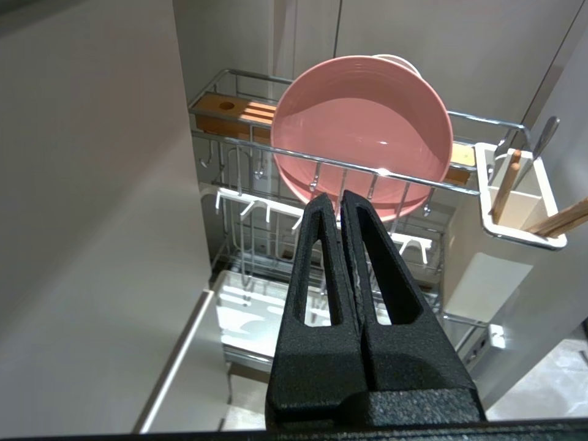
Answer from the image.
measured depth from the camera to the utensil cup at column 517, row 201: 17 inches.
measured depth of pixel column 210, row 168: 21 inches.
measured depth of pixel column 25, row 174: 8 inches.
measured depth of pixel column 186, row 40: 25 inches.
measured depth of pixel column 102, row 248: 11 inches.
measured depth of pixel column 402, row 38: 23 inches.
